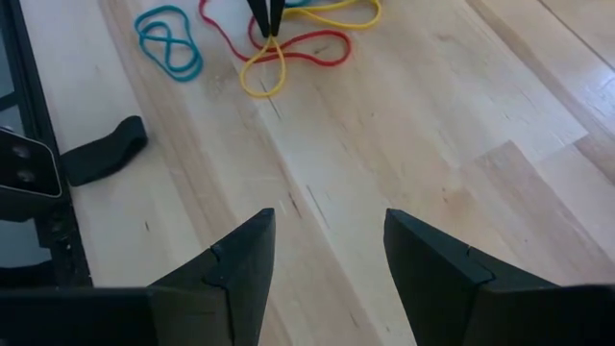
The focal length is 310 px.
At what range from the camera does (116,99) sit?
233 mm

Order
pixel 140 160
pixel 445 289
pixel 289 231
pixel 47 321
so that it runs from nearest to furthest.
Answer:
pixel 47 321
pixel 445 289
pixel 289 231
pixel 140 160

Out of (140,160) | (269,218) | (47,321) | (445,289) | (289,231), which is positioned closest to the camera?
(47,321)

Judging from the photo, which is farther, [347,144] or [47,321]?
[347,144]

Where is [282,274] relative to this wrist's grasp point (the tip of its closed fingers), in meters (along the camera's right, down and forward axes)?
(-0.024, 0.042, 0.075)

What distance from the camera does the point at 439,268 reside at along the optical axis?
0.236 ft

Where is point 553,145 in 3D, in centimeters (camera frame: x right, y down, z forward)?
(15.6, -1.6, 19.5)

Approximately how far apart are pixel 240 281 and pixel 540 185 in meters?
0.198

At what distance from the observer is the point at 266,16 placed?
0.227 meters

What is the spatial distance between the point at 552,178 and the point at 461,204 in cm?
5.8

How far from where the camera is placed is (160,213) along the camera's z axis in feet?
0.663

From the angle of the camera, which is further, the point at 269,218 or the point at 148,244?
the point at 148,244

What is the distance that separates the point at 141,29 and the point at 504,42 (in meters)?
0.277

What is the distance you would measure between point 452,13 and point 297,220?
19.1cm

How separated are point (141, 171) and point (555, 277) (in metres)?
0.260

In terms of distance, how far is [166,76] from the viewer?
23.5cm

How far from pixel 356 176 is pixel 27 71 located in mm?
271

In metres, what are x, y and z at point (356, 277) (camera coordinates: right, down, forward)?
(0.029, 0.061, 0.181)

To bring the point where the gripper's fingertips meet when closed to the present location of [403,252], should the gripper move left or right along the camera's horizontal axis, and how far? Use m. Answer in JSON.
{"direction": "right", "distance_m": 0.017}

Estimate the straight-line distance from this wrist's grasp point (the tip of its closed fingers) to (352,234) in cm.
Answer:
8.3

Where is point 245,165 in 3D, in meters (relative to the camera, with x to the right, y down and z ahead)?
(-0.040, -0.004, 0.208)

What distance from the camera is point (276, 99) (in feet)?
0.726

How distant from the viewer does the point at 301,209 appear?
0.642 ft

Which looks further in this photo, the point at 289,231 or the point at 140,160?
the point at 140,160

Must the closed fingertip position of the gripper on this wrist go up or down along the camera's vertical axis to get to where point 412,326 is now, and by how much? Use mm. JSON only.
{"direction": "down", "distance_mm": 24}

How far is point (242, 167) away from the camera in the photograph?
0.208 metres

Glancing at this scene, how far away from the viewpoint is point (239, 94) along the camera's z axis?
225mm
